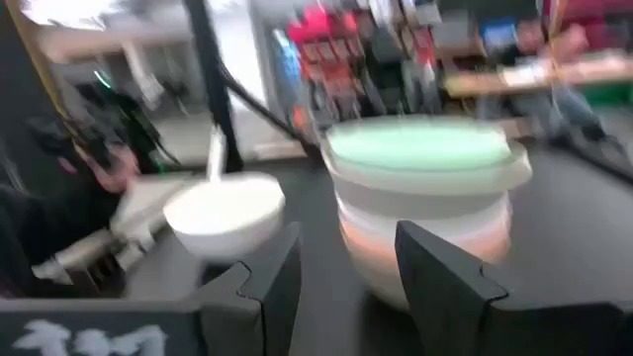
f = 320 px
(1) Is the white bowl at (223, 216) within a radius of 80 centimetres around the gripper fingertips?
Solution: yes
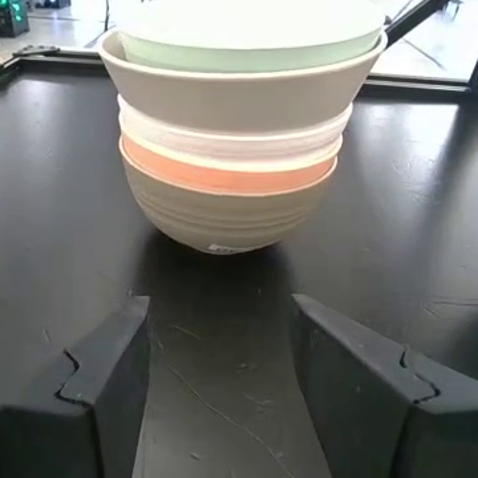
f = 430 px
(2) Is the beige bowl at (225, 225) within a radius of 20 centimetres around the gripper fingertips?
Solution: yes
